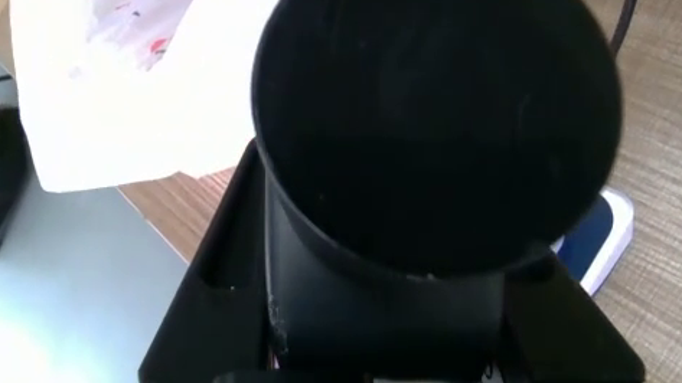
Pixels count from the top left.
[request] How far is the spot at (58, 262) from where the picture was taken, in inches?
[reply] around 58.5in
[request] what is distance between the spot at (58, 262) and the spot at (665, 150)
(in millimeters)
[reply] around 1672mm
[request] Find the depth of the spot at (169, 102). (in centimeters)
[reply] around 20.8cm
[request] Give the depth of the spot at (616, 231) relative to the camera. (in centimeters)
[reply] around 16.2cm
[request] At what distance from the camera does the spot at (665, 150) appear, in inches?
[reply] around 8.7in
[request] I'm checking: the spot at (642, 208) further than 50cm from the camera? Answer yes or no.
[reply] no
